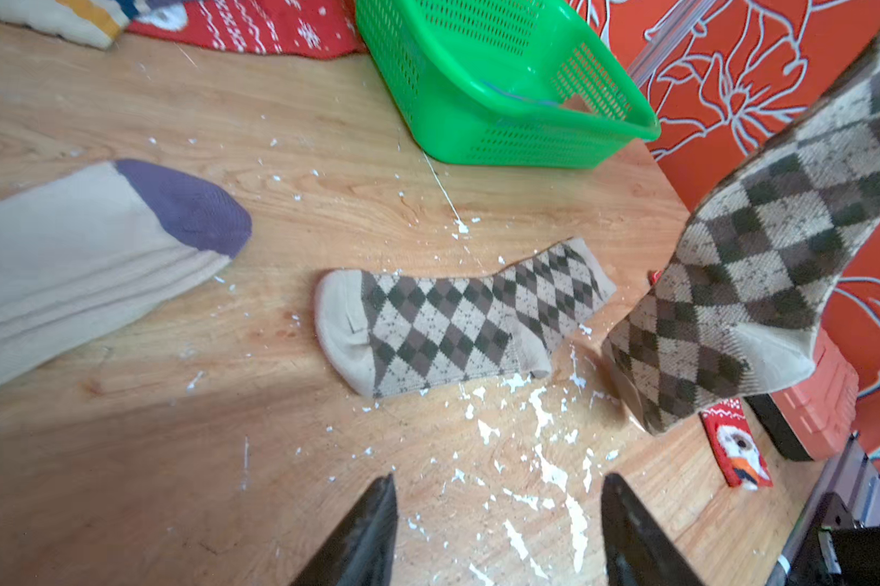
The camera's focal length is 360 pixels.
How much do the fingers need to go left or right to get in line with the argyle sock at pixel (407, 332)?
(A) 57 millimetres to the right
(B) 57 millimetres to the left
Answer: B
What is the remaining forward travel for the fingers to reach the argyle sock at pixel (407, 332)?
(A) 95 millimetres
(B) 138 millimetres
Answer: B
